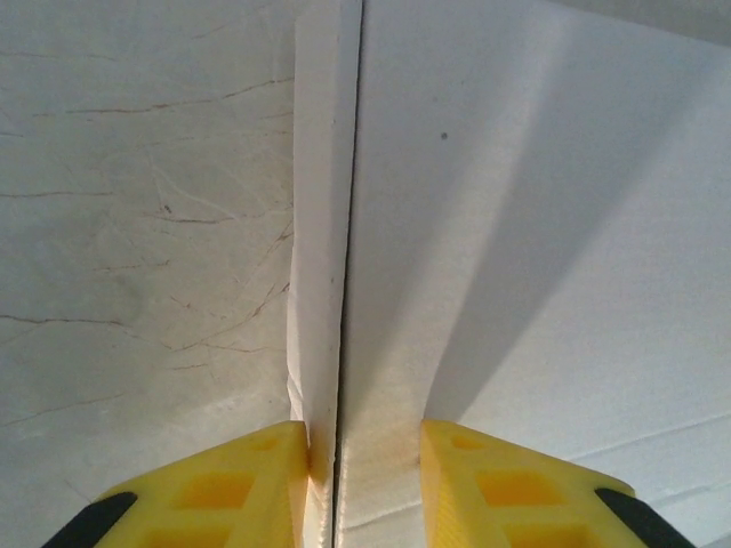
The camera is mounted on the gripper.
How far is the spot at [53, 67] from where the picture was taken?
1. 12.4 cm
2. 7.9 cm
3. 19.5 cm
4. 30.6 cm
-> 2. 7.9 cm
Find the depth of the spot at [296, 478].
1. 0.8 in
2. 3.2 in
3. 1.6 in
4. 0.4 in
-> 2. 3.2 in
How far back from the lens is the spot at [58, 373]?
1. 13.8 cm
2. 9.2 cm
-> 2. 9.2 cm
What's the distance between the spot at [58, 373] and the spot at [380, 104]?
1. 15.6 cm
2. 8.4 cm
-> 2. 8.4 cm
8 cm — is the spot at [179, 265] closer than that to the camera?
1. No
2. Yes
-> 1. No
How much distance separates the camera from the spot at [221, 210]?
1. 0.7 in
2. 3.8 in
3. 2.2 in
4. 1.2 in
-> 2. 3.8 in
